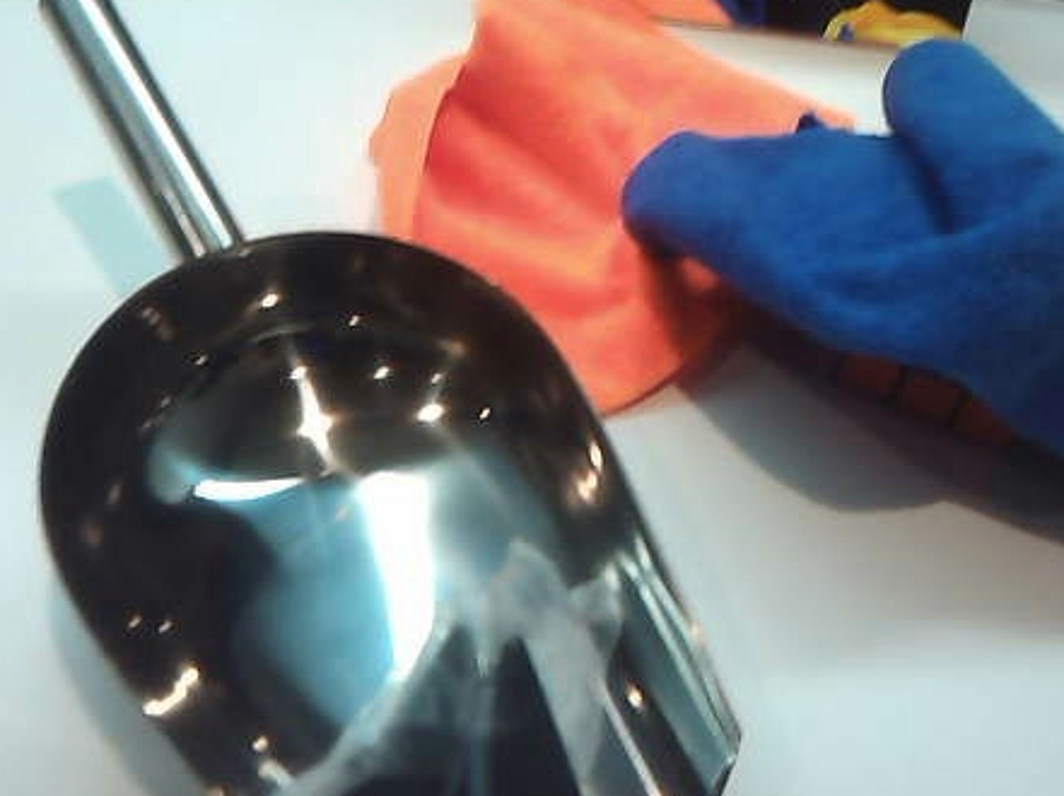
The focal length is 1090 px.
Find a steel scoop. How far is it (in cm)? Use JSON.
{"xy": [355, 553], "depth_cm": 23.7}
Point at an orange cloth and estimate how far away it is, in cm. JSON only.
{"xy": [505, 150], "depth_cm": 38.7}
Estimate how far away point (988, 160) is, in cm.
30.9
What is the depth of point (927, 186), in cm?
32.6
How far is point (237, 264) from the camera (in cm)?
25.9
